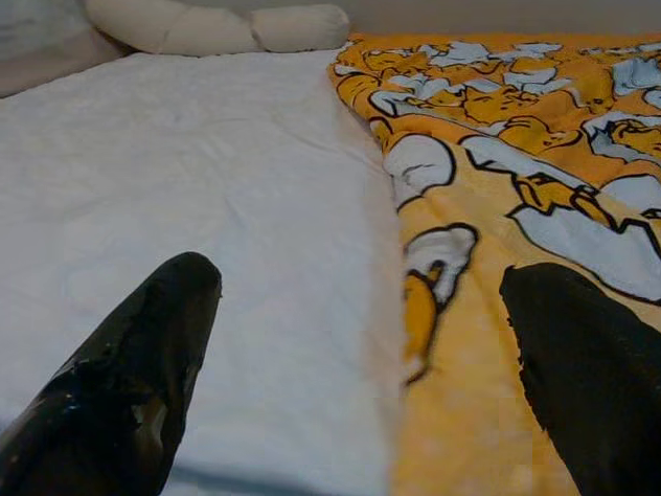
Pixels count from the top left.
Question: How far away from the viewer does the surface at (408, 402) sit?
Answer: about 25 cm

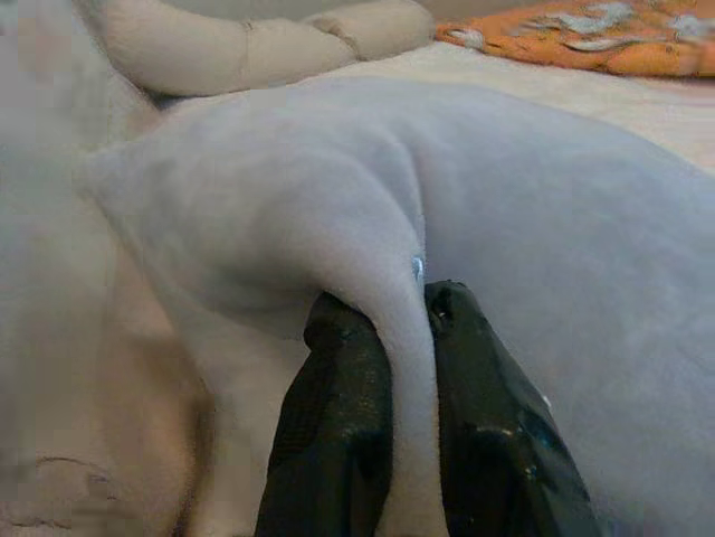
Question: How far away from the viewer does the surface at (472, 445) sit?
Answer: about 6 cm

